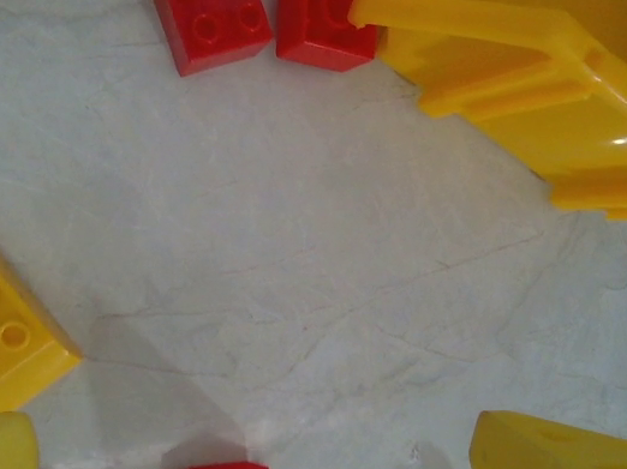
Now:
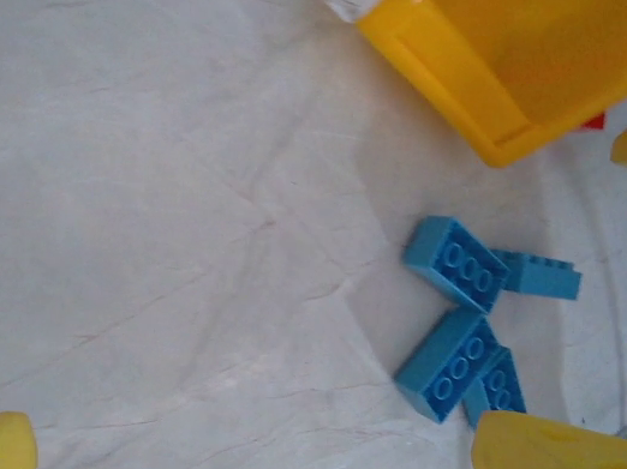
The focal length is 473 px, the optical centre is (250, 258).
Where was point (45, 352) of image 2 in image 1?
[414, 268]
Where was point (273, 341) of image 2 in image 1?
[571, 318]
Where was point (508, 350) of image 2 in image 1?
out of view
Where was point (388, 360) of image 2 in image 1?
out of view
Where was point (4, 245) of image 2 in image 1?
[410, 168]
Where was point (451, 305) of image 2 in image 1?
out of view
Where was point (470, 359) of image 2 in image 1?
out of view
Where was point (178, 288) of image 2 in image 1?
[514, 244]
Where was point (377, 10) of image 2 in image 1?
out of view
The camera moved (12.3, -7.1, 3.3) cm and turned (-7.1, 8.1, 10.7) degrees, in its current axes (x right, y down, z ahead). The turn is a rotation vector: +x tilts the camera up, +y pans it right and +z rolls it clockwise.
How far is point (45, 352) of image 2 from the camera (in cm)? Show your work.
Match in image 1: (414, 268)
Lens distortion: small
Without the rotation = (414, 268) rotated by (7.1, -8.1, -10.7) degrees = (337, 186)
Disparity in x = 337 - 45 = 292 px
Pixels from centre = 337 - 250 = 87 px
Depth = (focal length * move right - pixels from centre * move ahead) / disparity = (473 * 12.3 - 87 * 3.3) / 292 = (5817.9 - 287.1) / 292 = 5530.8 / 292 = 18.9 cm
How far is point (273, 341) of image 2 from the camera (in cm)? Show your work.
Match in image 1: (571, 318)
Lens distortion: small
Without the rotation = (571, 318) rotated by (7.1, -8.1, -10.7) degrees = (481, 207)
Disparity in x = 481 - 273 = 208 px
Pixels from centre = 481 - 250 = 231 px
Depth = (focal length * move right - pixels from centre * move ahead) / disparity = (473 * 12.3 - 231 * 3.3) / 208 = (5817.9 - 762.3) / 208 = 5055.6 / 208 = 24.3 cm
